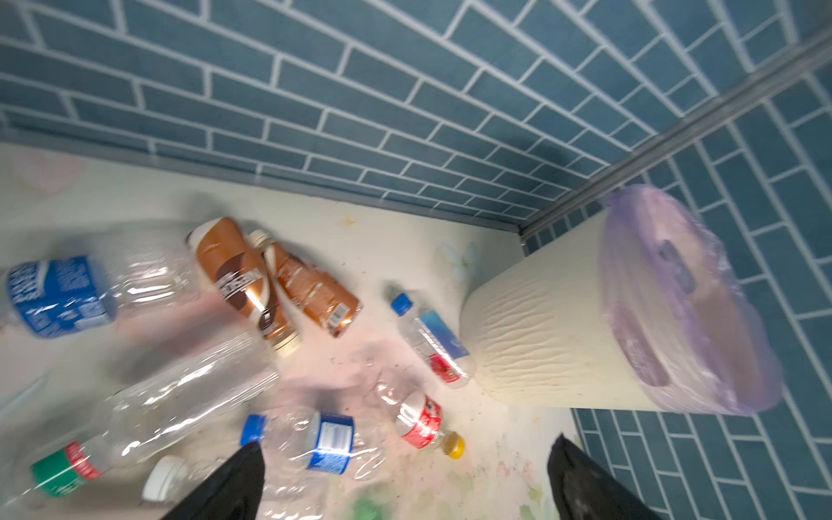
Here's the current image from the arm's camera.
> Tell me the sideways offset of the brown bottles located at (270, 284) relative to the end effector. Give it in millimetres. Tell me briefly.
About 157 millimeters left, I think.
> The brown bottles located at (270, 284) — how far ahead of the fingertips along the approach axis? Give it in millimetres. Tell me briefly.
251 millimeters more.
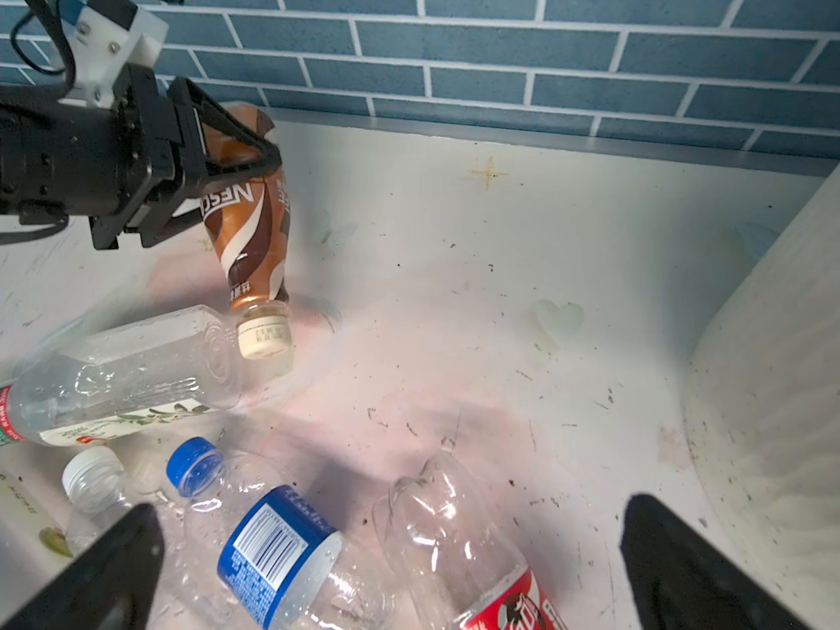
> Tell me the sideways offset of the brown plastic bottle located at (251, 235) relative to the end effector. Give it in millimetres. Tell me briefly.
About 79 millimeters left, I think.
> The brown plastic bottle located at (251, 235) — how far ahead of the fingertips along the approach axis? Give it in millimetres. Tell me briefly.
201 millimeters more.
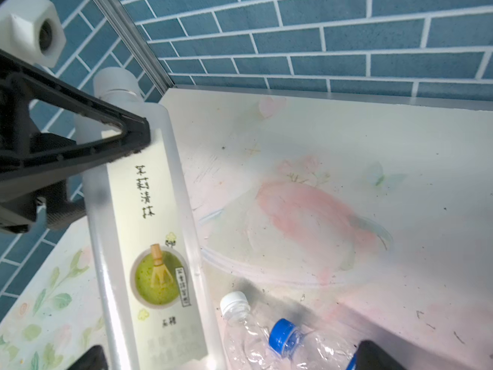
> Tell me the sideways offset of the frosted matcha-label bottle located at (156, 252) relative to the end effector. Give it in millimetres. Tell me briefly.
About 37 millimeters left, I think.
> The frosted matcha-label bottle located at (156, 252) — how far ahead of the fingertips along the approach axis? Give it in millimetres. Tell me briefly.
50 millimeters more.
